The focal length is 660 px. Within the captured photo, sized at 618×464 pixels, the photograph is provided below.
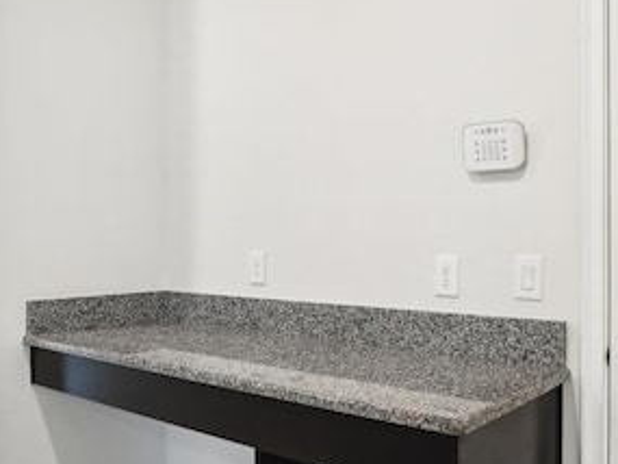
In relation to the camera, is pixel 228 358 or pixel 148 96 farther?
pixel 148 96

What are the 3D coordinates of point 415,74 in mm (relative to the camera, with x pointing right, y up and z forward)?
(331, 486, 2048)

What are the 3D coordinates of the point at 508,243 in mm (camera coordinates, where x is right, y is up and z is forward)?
(560, -34, 1840)

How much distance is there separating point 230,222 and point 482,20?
1.22 metres

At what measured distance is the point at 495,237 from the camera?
187 centimetres

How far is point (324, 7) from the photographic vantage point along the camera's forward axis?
2.30 m

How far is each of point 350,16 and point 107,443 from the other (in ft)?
6.18

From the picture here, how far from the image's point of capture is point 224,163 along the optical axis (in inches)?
104

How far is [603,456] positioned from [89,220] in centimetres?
198

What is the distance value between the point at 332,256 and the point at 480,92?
2.41 feet

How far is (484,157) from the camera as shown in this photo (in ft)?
6.09

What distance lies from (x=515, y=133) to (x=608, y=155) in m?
0.25

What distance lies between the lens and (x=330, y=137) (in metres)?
2.27

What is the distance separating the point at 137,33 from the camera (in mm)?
2805

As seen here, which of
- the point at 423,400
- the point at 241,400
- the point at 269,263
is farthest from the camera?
the point at 269,263

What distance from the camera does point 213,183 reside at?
2.68m

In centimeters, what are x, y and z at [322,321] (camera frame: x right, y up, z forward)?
(5, -31, 226)

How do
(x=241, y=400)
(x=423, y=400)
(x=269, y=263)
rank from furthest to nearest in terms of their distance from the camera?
(x=269, y=263) > (x=241, y=400) > (x=423, y=400)

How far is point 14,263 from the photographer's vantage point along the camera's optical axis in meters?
2.41

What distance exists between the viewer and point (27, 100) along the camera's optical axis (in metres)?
2.44

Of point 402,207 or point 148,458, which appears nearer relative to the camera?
point 402,207

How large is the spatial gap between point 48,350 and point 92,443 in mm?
491

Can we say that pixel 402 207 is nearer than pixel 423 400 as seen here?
No
